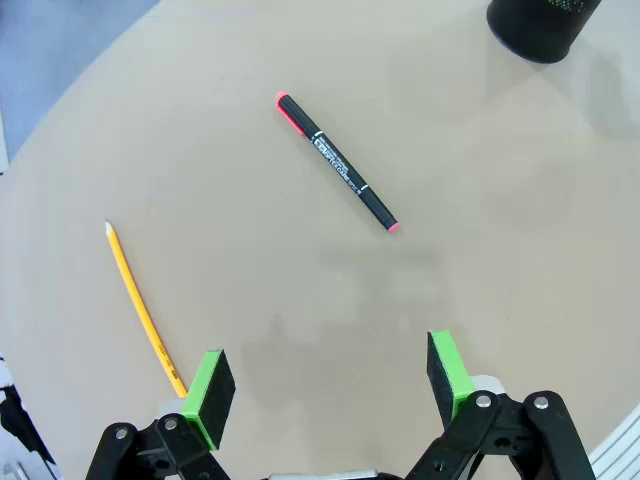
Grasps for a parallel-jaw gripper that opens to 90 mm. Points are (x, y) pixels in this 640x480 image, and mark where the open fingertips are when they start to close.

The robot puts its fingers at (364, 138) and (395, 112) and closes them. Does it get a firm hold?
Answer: No

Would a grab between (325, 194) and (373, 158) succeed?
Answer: Yes

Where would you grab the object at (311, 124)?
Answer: [[317, 173], [352, 145]]

